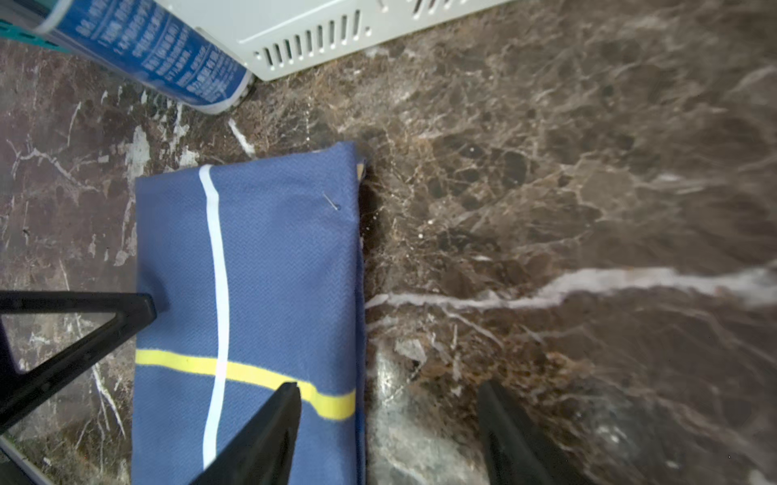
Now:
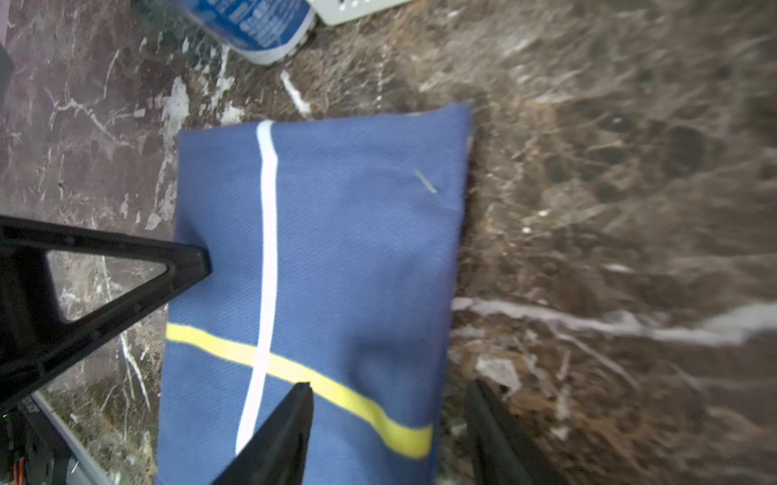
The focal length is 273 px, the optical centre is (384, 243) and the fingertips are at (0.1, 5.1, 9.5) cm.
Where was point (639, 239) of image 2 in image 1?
[493, 235]
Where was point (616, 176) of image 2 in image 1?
[475, 190]
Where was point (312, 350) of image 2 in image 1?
[261, 351]
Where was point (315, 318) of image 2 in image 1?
[262, 323]
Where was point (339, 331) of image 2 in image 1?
[280, 330]
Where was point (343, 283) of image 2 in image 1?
[280, 291]
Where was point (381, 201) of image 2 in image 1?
[299, 220]
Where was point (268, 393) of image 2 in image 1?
[228, 396]
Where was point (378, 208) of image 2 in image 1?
[298, 225]
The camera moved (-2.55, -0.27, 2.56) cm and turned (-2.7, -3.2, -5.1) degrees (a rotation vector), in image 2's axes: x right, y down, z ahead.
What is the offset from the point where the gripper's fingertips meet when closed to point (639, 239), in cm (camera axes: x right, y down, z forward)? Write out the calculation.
In image 1: (493, 235)
Lens distortion: small
With the camera's turn undone = (493, 235) rotated by (2.7, 3.2, 5.1) degrees = (512, 232)
Parallax in x = 512 - 639 = -127 px
Pixels from centre = 512 - 384 = 128 px
Depth = (focal length · move right - pixels from centre · move ahead) / parallax = (273 · (-2.55) - 128 · 2.56) / (-127) = (-696.15 - 327.68) / (-127) = -1023.83 / (-127) = 8.1 cm
Right of the camera = (x - centre x) · depth / focal length = (639 - 384) · 8.1 / 273 = 7.6 cm
Down from the camera = (y - centre y) · depth / focal length = (239 - 243) · 8.1 / 273 = -0.1 cm
Offset = (right, down, depth) - fingertips = (7.6, -0.1, 8.1) - (0.1, 5.1, 9.5) = (7.5, -5.2, -1.4) cm
Would closing now pinch that exact spot? no
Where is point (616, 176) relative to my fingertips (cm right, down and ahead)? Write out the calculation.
In image 1: (475, 190)
Lens distortion: small
With the camera's turn undone = (475, 190) rotated by (2.7, 3.2, 5.1) degrees = (498, 185)
Parallax in x = 498 - 616 = -118 px
Pixels from centre = 498 - 384 = 114 px
Depth = (focal length · move right - pixels from centre · move ahead) / parallax = (273 · (-2.55) - 114 · 2.56) / (-118) = (-696.15 - 291.84) / (-118) = -987.99 / (-118) = 8.4 cm
Right of the camera ≈ 7.1 cm
Down from the camera ≈ -1.9 cm
Offset = (right, down, depth) - fingertips = (7.1, -1.9, 8.4) - (0.1, 5.1, 9.5) = (7.0, -7.0, -1.1) cm
Would closing now pinch that exact spot? no
